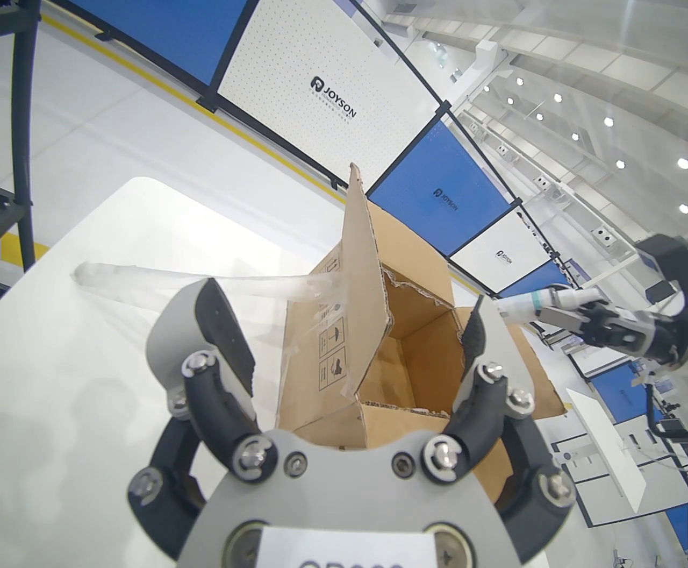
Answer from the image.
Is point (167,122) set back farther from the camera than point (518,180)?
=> no
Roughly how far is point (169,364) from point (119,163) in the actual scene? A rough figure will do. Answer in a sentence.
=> Going straight from point (169,364) to point (119,163) covers 1.6m.
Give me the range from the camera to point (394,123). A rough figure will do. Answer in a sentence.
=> Point (394,123) appears at a camera distance of 2.1m.
